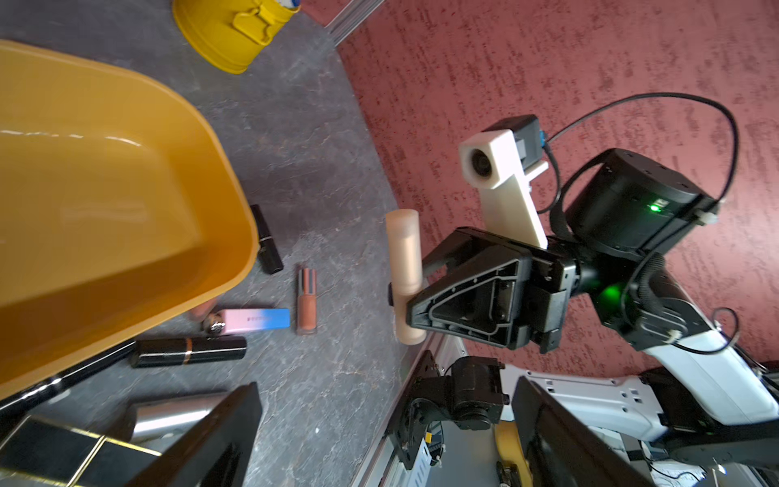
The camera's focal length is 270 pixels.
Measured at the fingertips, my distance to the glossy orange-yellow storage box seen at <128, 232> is 24.6 centimeters.
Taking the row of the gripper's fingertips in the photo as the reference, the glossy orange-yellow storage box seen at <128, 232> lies above it.
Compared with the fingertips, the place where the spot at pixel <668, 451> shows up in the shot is lower.
